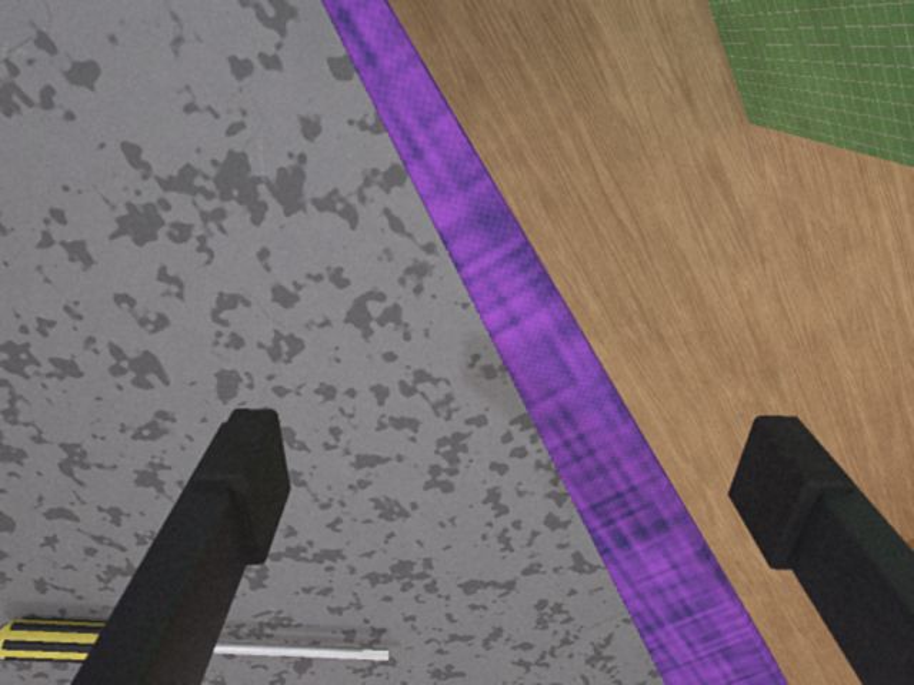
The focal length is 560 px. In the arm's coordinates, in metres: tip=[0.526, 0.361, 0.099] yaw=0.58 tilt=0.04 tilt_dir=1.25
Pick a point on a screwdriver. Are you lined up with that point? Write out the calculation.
Screwdriver: at (82, 635)
Spot straight below the gripper: (478, 267)
Offset right in the image ≈ -0.141 m
Offset up in the image ≈ -0.142 m
Image right, in the arm's axes = (cos(yaw), sin(yaw)) = (cos(0.58), sin(0.58)) = (0.836, 0.548)
Image up, in the arm's axes = (-sin(yaw), cos(yaw)) = (-0.548, 0.836)
Move = offset right * image right + offset up * image up = -0.141 * (0.836, 0.548) + (-0.142) * (-0.548, 0.836) = (-0.040, -0.196) m
Goal = tip + move = (0.526, 0.361) + (-0.040, -0.196) = (0.486, 0.165) m
Length of the move = sqrt((-0.040)^2 + (-0.196)^2) = 0.200 m
Lined up (within 0.02 m)? 0.200 >= 0.02, so no
